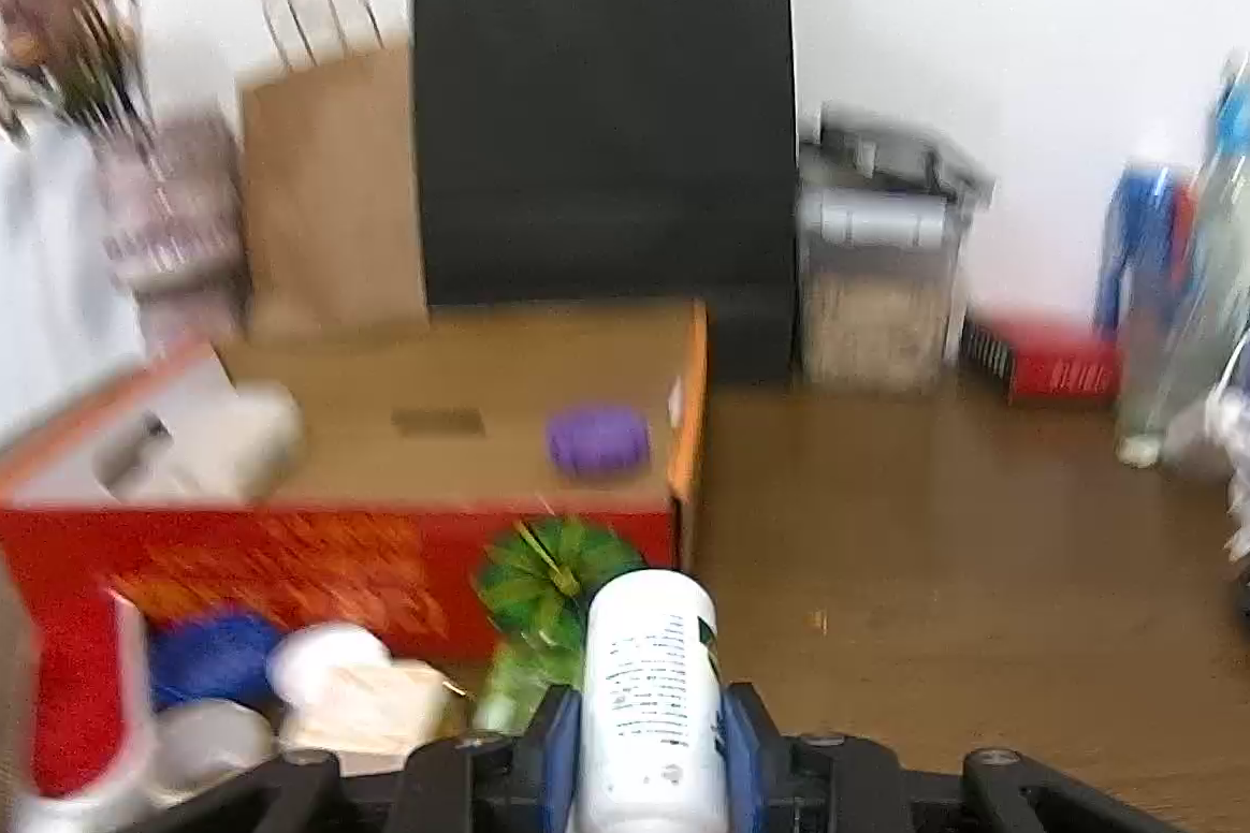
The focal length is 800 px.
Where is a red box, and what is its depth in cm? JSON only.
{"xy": [1038, 357], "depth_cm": 46.9}
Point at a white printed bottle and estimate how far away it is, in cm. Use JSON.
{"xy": [651, 774], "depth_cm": 11.7}
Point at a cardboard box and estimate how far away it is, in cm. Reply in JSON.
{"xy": [424, 459], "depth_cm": 43.9}
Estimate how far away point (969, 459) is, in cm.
41.7
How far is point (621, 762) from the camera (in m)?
0.120
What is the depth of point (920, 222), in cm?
44.1
